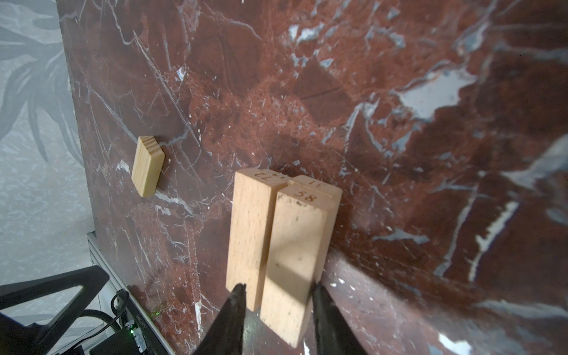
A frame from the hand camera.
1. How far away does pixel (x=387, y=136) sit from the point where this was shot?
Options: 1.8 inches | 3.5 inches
3.5 inches
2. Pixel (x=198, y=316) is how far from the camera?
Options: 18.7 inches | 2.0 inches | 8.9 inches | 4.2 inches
8.9 inches
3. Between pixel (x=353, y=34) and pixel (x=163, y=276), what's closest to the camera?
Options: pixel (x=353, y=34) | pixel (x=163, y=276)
pixel (x=353, y=34)
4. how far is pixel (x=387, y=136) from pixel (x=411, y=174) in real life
0.7 inches
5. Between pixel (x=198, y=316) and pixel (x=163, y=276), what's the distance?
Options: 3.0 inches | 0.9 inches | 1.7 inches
3.0 inches
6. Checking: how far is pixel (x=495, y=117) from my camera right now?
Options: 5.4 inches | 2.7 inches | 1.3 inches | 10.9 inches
2.7 inches
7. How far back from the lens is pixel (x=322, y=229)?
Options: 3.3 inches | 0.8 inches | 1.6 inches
3.3 inches
